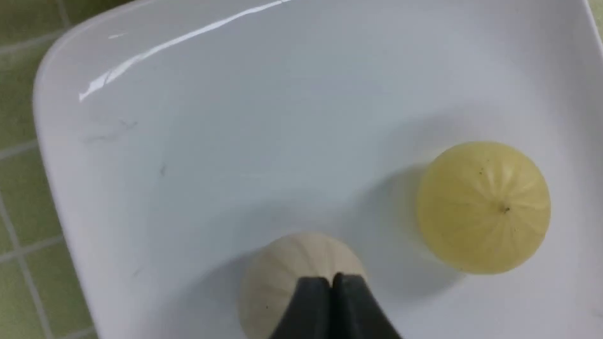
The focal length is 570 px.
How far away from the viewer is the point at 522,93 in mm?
263

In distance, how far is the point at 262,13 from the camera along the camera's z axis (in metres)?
0.244

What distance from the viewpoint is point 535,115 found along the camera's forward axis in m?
0.264

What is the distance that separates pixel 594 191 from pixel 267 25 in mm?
164

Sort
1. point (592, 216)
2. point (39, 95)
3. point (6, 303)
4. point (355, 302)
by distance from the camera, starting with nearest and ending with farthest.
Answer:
point (355, 302)
point (39, 95)
point (6, 303)
point (592, 216)

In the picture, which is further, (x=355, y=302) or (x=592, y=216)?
(x=592, y=216)

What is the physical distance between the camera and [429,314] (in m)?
0.253

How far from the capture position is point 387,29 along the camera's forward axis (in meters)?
0.256

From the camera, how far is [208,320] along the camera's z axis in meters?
0.238

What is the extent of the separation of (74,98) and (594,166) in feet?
0.737

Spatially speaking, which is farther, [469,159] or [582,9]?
[582,9]

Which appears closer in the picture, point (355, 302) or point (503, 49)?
point (355, 302)

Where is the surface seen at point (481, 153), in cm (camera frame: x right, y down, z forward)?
(7.2, -0.6, 22.9)

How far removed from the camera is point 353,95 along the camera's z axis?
0.253 m

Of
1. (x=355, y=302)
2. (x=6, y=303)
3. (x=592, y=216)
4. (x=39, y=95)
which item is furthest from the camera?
(x=592, y=216)

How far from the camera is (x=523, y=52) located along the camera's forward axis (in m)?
0.261

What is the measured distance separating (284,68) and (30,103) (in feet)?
0.349

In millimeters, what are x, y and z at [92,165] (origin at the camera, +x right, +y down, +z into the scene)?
(-83, -2, 228)

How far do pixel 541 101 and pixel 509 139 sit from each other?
0.022 m

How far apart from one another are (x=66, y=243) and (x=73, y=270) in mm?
11

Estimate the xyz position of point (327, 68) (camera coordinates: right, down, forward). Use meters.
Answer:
(0.011, -0.044, 0.251)

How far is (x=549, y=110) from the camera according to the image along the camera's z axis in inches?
10.32

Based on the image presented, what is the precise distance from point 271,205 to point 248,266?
0.090ft
